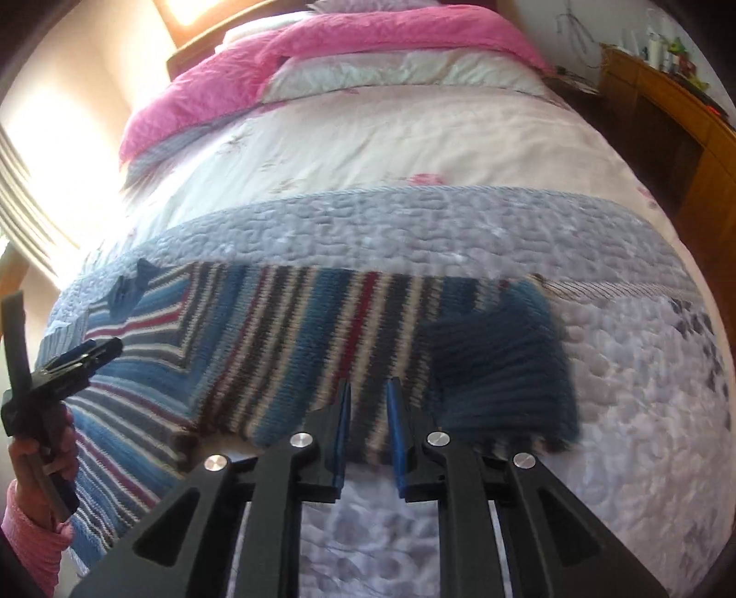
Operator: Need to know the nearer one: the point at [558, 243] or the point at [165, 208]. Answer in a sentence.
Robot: In this photo, of the point at [558, 243] and the point at [165, 208], the one closer to the camera is the point at [558, 243].
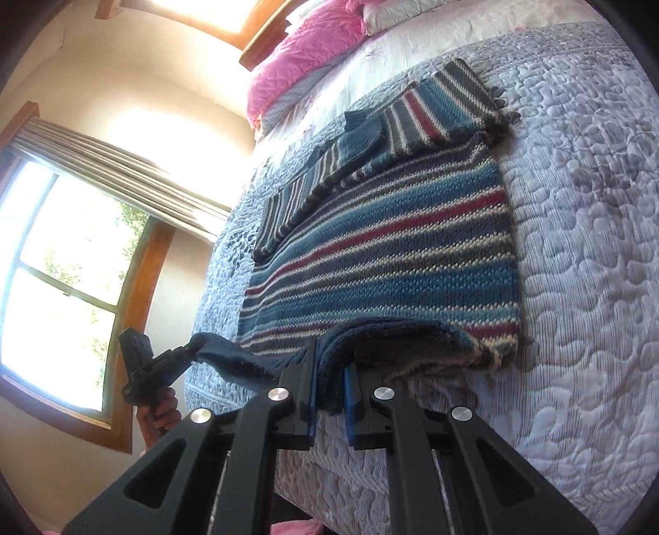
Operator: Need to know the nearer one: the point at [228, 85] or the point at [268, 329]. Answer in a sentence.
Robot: In this photo, of the point at [228, 85] and the point at [268, 329], the one closer to the camera is the point at [268, 329].
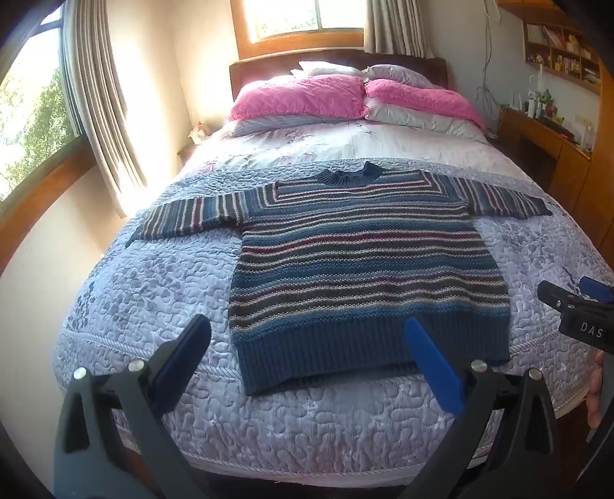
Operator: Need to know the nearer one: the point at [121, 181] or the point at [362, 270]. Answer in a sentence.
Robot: In this photo, of the point at [121, 181] and the point at [362, 270], the one closer to the camera is the point at [362, 270].
